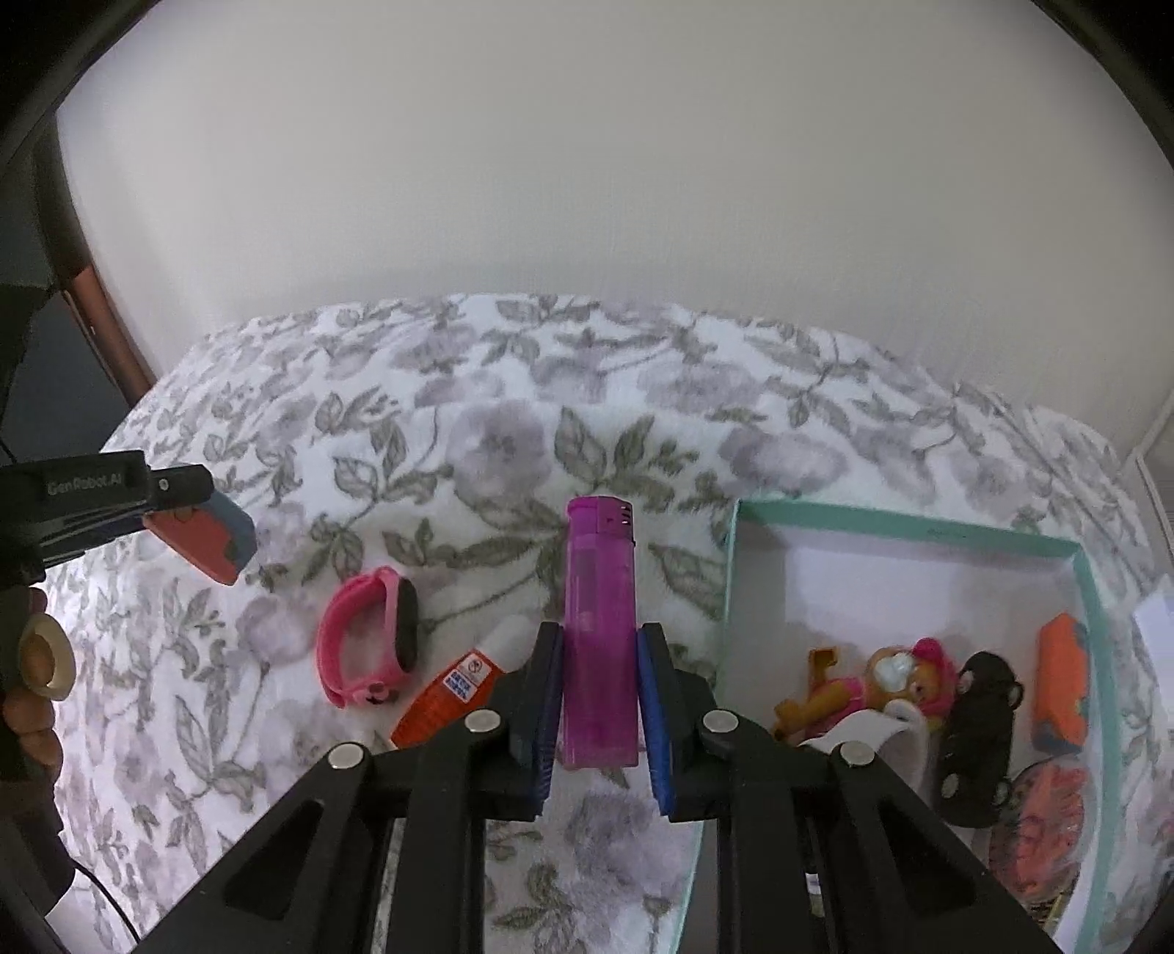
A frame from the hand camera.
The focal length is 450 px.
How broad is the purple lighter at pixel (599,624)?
2 cm.
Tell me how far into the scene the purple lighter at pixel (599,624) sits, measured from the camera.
12 cm.
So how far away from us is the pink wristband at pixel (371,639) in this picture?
19 cm.
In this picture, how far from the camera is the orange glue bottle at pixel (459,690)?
16 cm.
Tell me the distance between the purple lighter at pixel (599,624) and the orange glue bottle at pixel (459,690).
7 cm.
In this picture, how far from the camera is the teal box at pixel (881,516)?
17 cm.
